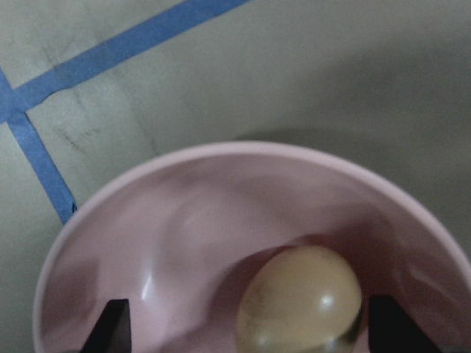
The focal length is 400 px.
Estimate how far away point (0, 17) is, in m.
0.16
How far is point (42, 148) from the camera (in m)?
0.18
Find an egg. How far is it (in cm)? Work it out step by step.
Position in the image: (298, 309)
Edges: (238, 308), (361, 308)
Apparent size = 361 − 238 = 123 px
Real size ≈ 4.4 cm
Distance from the camera = focal length × real size / apparent size = 400 × 4.4 / 123 = 14.3 cm
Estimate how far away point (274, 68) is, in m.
0.15
